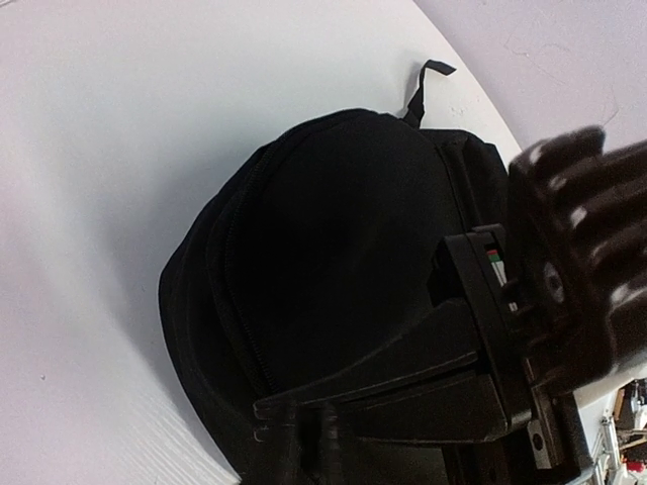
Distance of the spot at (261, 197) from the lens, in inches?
approximately 6.5 inches
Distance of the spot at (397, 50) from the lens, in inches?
approximately 18.5 inches
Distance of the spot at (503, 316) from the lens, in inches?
approximately 3.7 inches
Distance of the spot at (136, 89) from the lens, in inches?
approximately 10.7 inches
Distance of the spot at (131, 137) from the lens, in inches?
approximately 10.3 inches
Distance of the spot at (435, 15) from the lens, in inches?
approximately 22.1 inches
